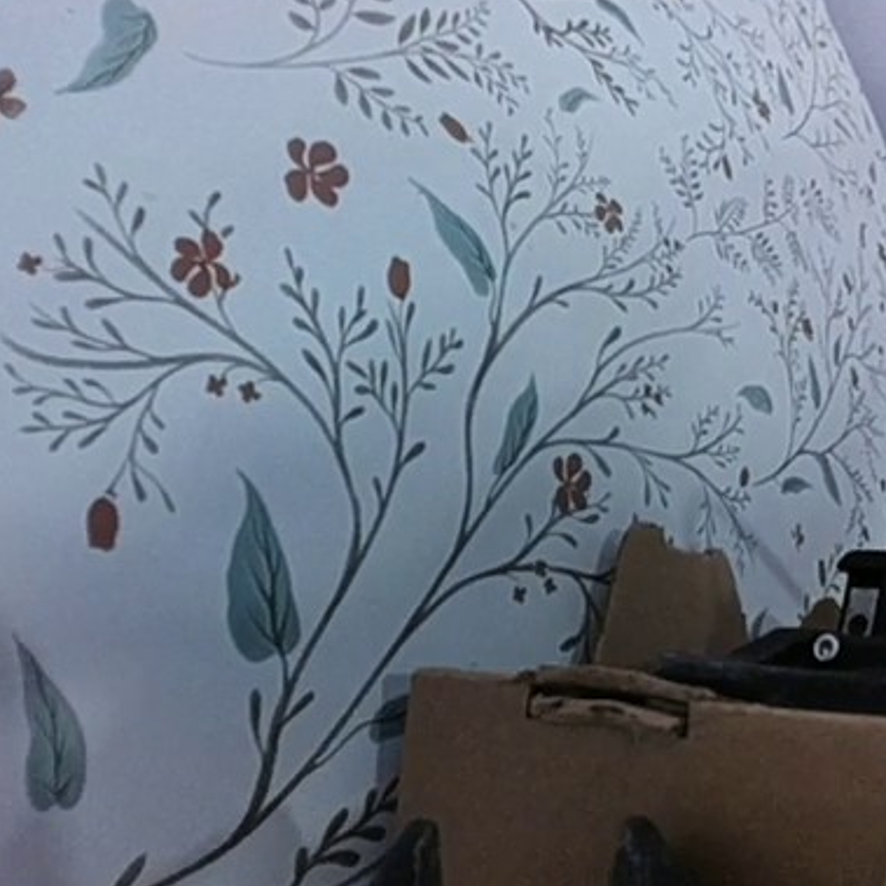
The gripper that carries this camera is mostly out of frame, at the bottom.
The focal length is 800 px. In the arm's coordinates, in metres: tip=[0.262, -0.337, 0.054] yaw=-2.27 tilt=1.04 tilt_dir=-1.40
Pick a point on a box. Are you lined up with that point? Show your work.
Box: at (840, 840)
Spot straight below the gripper: (301, 799)
Offset right in the picture ≈ 0.008 m
Offset up in the picture ≈ 0.005 m (measured parallel to the ground, though from here the point appears below the landing spot)
Picture right, in the arm's axes = (cos(yaw), sin(yaw)) = (cos(-2.27), sin(-2.27)) = (-0.644, -0.765)
Picture up, in the arm's axes = (-sin(yaw), cos(yaw)) = (0.765, -0.644)
Move = offset right × picture right + offset up × picture up = 0.008 × (-0.644, -0.765) + 0.005 × (0.765, -0.644) = (-0.001, -0.009) m
Goal = tip + move = (0.262, -0.337) + (-0.001, -0.009) = (0.261, -0.346) m
Distance to move = √((-0.001)² + (-0.009)²) = 0.009 m
Lined up (within 0.02 m)? 0.009 < 0.02, so yes
